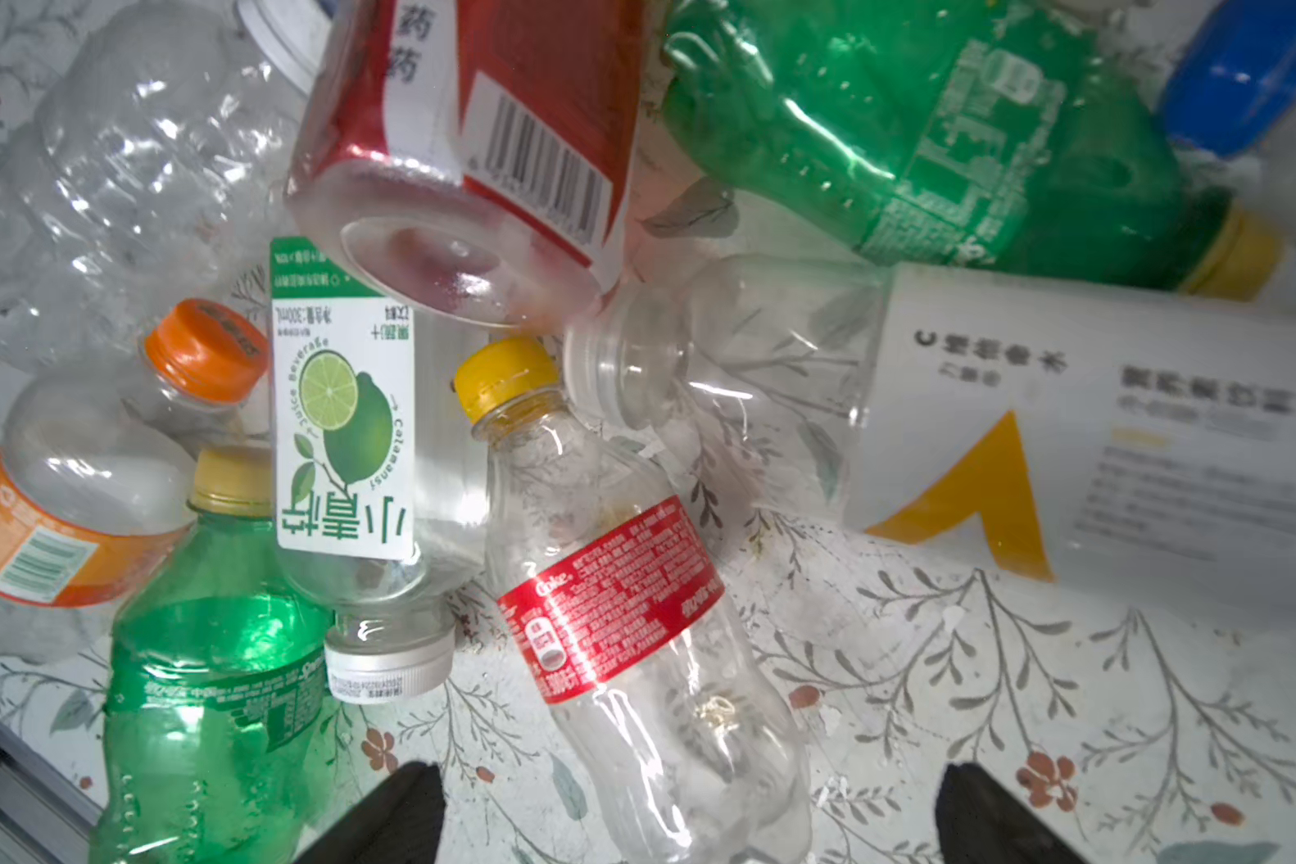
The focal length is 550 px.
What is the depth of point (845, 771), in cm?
19.1
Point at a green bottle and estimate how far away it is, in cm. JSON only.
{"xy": [945, 128], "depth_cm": 13.2}
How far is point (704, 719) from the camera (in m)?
0.147
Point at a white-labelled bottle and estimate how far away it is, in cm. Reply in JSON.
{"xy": [1191, 455], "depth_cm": 10.2}
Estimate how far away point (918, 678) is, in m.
0.183
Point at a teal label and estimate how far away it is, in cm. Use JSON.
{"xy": [951, 216], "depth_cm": 13.4}
